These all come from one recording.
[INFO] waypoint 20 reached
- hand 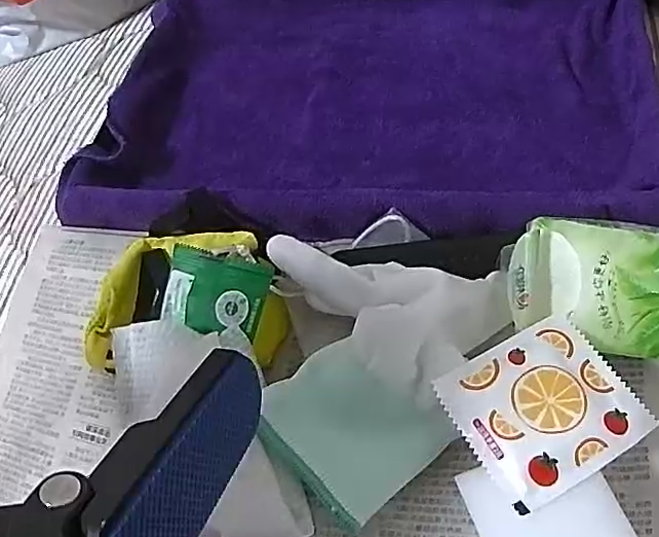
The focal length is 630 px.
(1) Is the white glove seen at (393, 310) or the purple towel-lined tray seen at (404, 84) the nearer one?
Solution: The white glove is closer to the camera.
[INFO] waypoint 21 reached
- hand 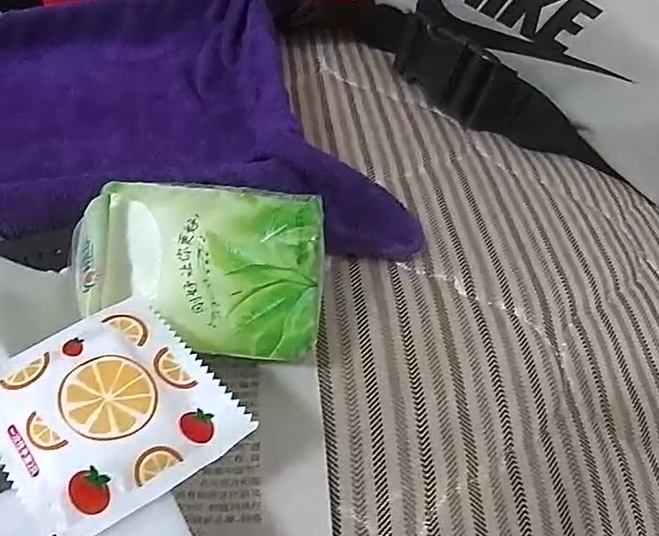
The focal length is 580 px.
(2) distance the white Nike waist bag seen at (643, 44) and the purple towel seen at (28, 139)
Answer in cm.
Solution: ~32.0 centimeters
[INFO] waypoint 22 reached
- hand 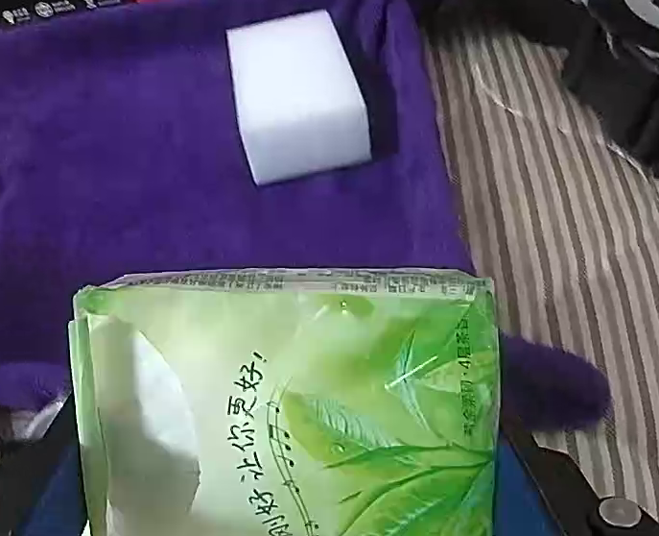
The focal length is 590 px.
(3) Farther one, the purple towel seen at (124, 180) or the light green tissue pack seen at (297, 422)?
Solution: That's the purple towel.
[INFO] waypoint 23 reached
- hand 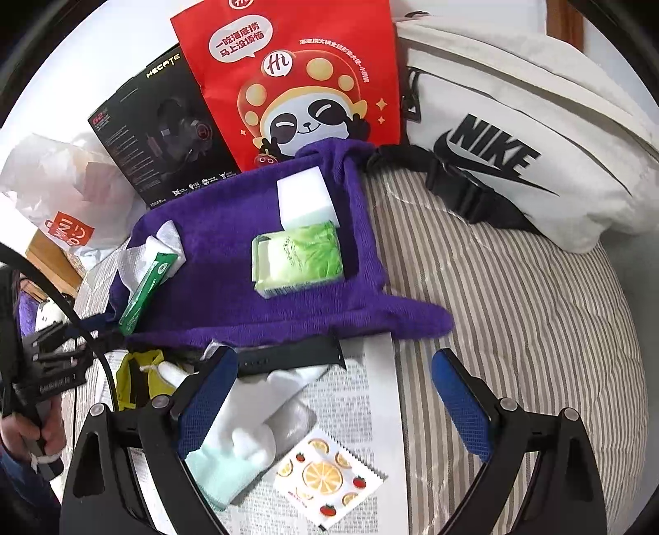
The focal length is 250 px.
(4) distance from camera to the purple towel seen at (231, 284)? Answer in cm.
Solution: The camera is 23.7 centimeters from the purple towel seen at (231, 284).
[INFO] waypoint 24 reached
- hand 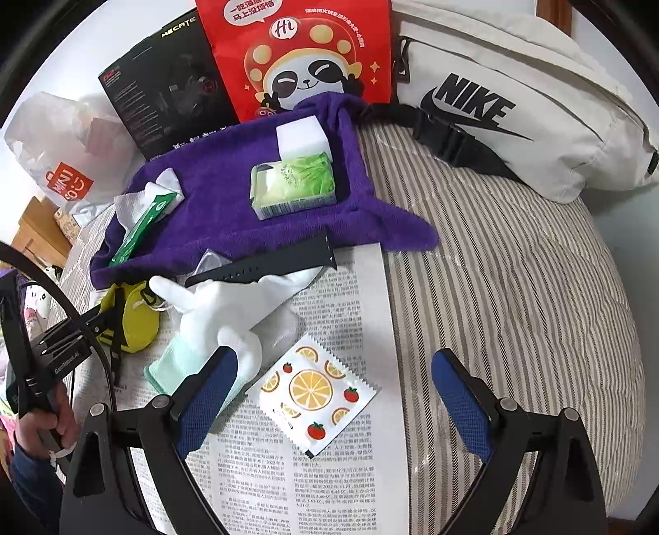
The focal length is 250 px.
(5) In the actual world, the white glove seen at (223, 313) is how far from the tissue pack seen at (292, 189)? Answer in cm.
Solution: They're about 11.8 centimeters apart.
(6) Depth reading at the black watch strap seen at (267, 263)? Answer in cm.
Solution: Looks like 18.5 centimeters.
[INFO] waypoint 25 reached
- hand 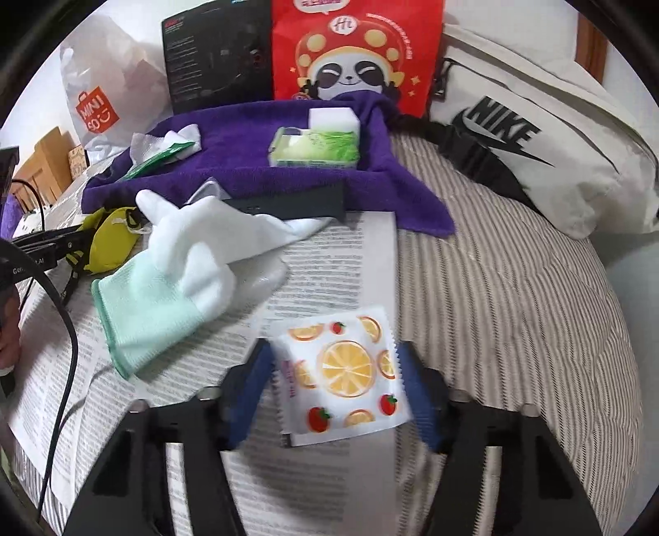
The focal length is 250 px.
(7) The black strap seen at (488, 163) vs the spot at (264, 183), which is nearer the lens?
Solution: The spot at (264, 183).
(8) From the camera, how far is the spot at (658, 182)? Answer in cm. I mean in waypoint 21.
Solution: Approximately 29.5 centimeters.
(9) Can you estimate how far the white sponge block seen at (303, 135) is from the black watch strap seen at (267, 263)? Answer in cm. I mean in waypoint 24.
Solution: I get 14.6 centimeters.
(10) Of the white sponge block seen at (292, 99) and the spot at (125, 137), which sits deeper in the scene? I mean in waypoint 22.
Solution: The spot at (125, 137), it's more distant.
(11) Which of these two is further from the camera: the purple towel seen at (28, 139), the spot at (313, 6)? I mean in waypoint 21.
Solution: That's the spot at (313, 6).
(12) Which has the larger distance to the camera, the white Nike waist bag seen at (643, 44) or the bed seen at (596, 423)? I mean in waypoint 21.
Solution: The white Nike waist bag is deeper.
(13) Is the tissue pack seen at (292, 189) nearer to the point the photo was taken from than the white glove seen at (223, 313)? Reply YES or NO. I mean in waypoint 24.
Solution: NO
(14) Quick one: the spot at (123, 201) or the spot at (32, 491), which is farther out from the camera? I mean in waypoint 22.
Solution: My answer is the spot at (123, 201).
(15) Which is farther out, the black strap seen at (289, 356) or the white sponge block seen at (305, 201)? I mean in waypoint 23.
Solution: The white sponge block is the more distant one.
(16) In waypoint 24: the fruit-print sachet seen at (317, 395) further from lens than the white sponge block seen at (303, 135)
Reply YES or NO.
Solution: NO
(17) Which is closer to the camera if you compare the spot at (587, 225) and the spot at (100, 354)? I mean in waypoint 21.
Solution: Closer: the spot at (100, 354)
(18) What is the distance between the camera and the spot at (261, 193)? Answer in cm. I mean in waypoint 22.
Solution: I'd say 24.4 centimeters.
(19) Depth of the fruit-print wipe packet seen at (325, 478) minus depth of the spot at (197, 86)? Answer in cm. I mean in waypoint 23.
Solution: Close to -6.7 centimeters.
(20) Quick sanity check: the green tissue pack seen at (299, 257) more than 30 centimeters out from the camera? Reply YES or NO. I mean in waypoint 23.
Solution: NO
